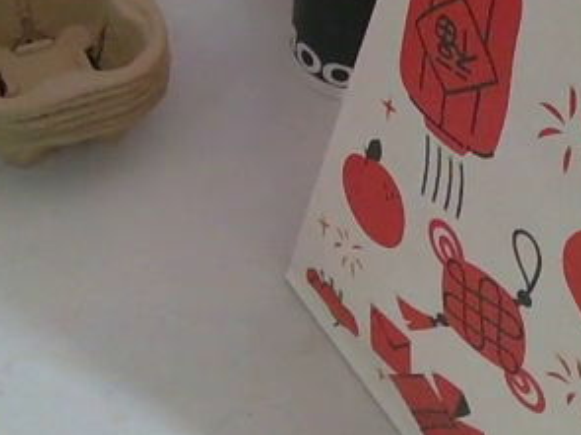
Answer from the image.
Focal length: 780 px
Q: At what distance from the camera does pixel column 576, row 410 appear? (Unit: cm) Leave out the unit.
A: 22.1
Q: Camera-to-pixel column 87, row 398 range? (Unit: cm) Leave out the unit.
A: 33.4
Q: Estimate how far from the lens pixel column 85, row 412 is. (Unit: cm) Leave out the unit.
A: 33.1
